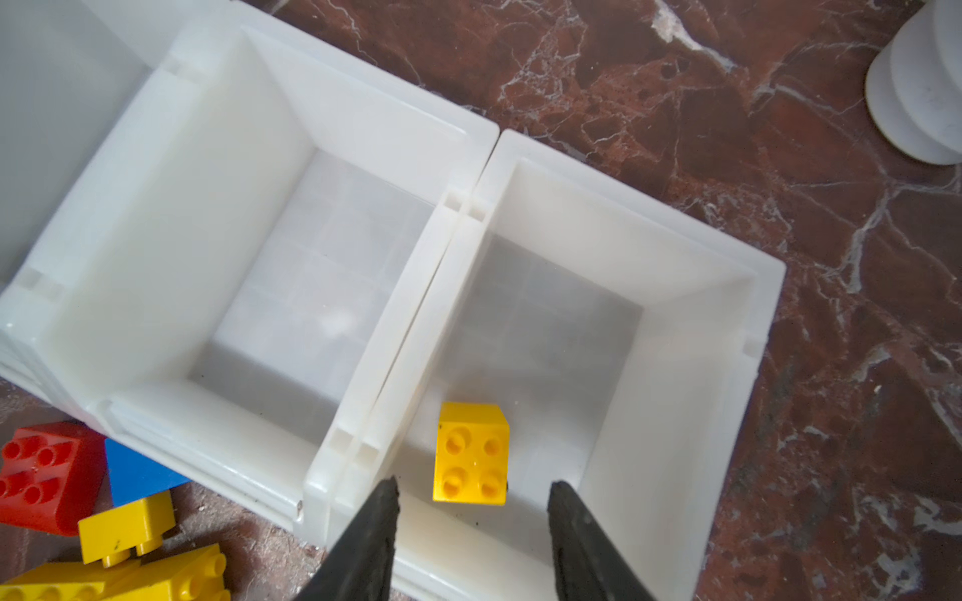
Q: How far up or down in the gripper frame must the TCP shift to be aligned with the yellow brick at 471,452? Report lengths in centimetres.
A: down: 3.5
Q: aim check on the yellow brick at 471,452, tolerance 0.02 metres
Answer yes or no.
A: no
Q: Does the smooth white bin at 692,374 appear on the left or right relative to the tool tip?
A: right
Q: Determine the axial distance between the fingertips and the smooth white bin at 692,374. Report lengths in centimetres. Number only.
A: 4.9
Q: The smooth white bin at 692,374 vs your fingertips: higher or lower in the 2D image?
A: higher
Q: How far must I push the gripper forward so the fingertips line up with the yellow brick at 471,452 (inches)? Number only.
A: 1.7
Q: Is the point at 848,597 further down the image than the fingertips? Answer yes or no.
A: yes
